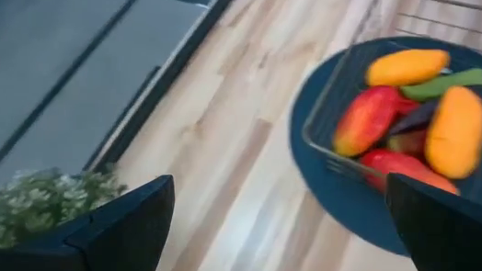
Query: Tell me the distance between the camera and the dark purple wrinkled vegetable @ (416, 120).
1) 11.0 cm
2) 42.7 cm
3) 21.6 cm
Result: 2) 42.7 cm
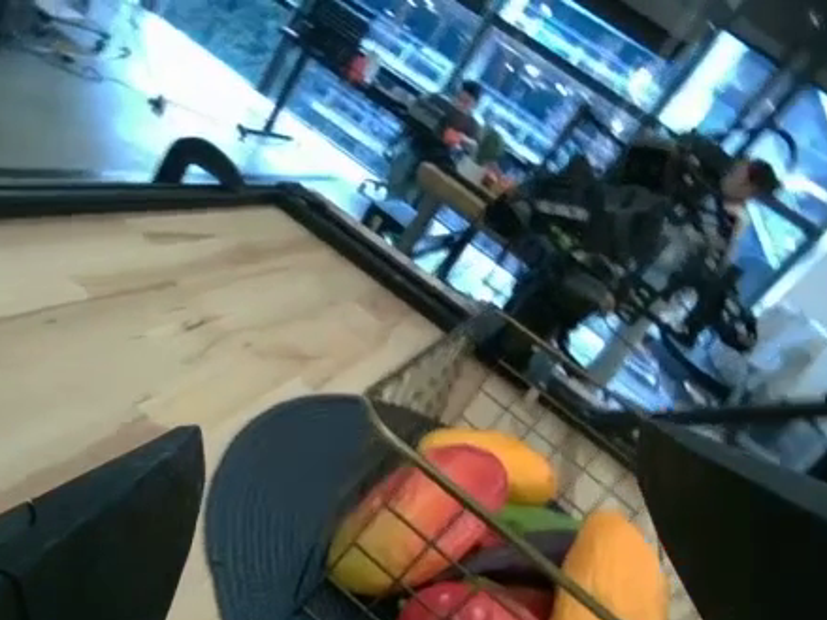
Query: Tell me the distance between the camera and the basket @ (351, 615).
1) 32.8 cm
2) 21.2 cm
3) 13.7 cm
4) 50.6 cm
Result: 1) 32.8 cm
